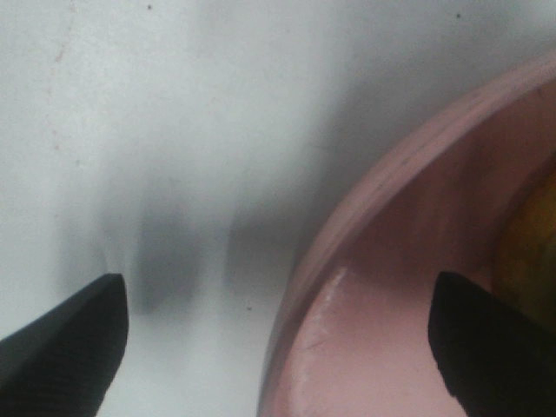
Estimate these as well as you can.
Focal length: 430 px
1. How far must the arm move sideways so the gripper is aligned with the burger seen at (538, 235)?
Right by 67 mm
2. Give me the range from the camera to the pink plate seen at (382, 296).
128 mm
3. up or down, tool frame, gripper line to the burger seen at (538, 235), how far
Up by 21 mm
4. On which side, left or right, of the fingers is the pink plate seen at (382, 296)?
Right
5. Depth estimate for the burger seen at (538, 235), please.
113 mm
